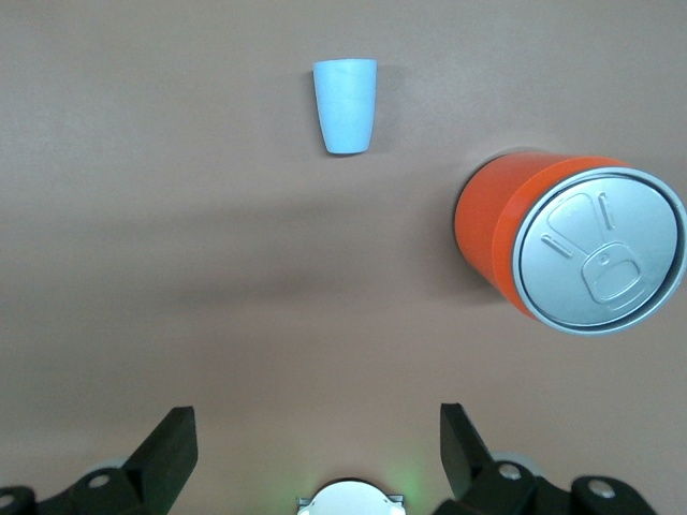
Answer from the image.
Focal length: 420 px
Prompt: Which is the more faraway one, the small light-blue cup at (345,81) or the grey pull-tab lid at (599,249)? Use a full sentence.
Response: When the small light-blue cup at (345,81) and the grey pull-tab lid at (599,249) are compared by camera distance, the farther is the small light-blue cup.

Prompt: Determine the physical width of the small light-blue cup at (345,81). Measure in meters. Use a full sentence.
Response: The true width of the small light-blue cup at (345,81) is 0.067 meters.

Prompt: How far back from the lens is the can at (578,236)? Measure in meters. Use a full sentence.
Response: The distance from the camera to the can at (578,236) is 0.384 meters.

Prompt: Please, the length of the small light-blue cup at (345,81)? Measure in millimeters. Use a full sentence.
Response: The estimate for the length of the small light-blue cup at (345,81) is 109 millimeters.

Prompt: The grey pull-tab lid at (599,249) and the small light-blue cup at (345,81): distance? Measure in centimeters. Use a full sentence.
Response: Measured in 3D, the distance from the grey pull-tab lid at (599,249) to the small light-blue cup at (345,81) is 31.7 centimeters.

